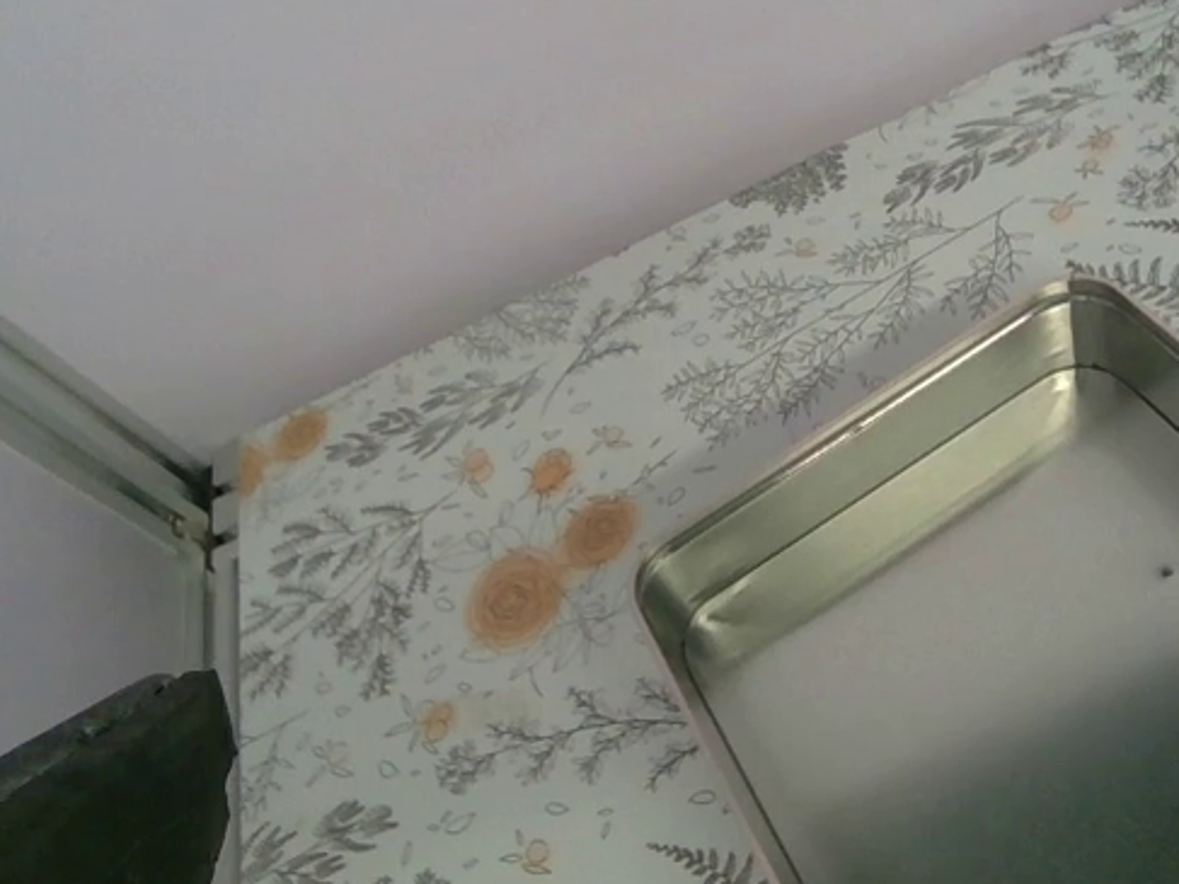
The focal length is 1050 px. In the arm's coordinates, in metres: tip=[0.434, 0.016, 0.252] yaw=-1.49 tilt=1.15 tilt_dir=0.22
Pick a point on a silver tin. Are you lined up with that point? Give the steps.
Silver tin: pixel (1119, 618)
Spot straight below the gripper: below the picture
Offset right in the picture ≈ 0.055 m
Offset up in the picture ≈ 0.106 m
Picture right, in the arm's axes = (cos(yaw), sin(yaw)) = (cos(-1.49), sin(-1.49)) = (0.081, -0.997)
Picture up, in the arm's axes = (-sin(yaw), cos(yaw)) = (0.997, 0.081)
Move = offset right × picture right + offset up × picture up = 0.055 × (0.081, -0.997) + 0.106 × (0.997, 0.081) = (0.110, -0.046) m
New position = tip + move = (0.434, 0.016) + (0.110, -0.046) = (0.544, -0.030) m
Length of the move = √(0.110² + (-0.046)²) = 0.119 m
Lined up (within 0.02 m)? 0.119 ≥ 0.02, so no
